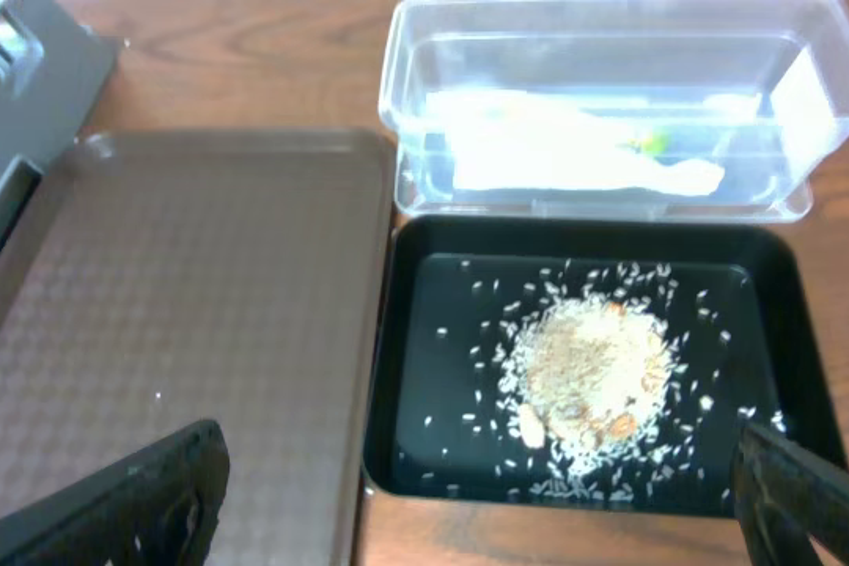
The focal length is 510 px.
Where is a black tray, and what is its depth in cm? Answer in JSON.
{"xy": [730, 260], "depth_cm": 37.3}
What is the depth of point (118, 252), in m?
0.403
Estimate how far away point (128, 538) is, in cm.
7.1
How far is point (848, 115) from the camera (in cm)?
33.1
